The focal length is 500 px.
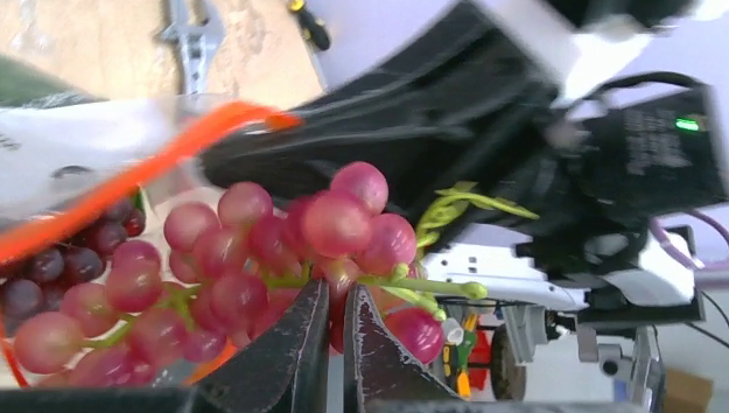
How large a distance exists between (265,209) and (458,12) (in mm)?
112

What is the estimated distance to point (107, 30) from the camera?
1.345 feet

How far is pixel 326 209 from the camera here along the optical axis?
0.14 m

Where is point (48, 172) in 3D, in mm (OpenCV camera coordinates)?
(-101, -11, 159)

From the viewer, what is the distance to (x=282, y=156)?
0.18m

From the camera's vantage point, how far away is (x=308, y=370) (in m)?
0.09

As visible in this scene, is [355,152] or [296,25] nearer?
[355,152]

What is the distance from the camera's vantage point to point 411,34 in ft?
2.26

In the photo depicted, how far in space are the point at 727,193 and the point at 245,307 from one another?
0.688 ft

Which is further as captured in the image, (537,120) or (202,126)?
(537,120)

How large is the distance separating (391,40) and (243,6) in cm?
22.2

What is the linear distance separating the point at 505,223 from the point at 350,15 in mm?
530

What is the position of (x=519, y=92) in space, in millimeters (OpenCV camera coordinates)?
(56, -41, 180)

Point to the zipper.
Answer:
(85, 211)

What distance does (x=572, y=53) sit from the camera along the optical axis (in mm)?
192

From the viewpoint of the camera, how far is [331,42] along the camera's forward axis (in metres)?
0.73

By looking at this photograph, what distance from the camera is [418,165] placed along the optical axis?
20.4 cm

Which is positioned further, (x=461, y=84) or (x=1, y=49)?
(x=1, y=49)
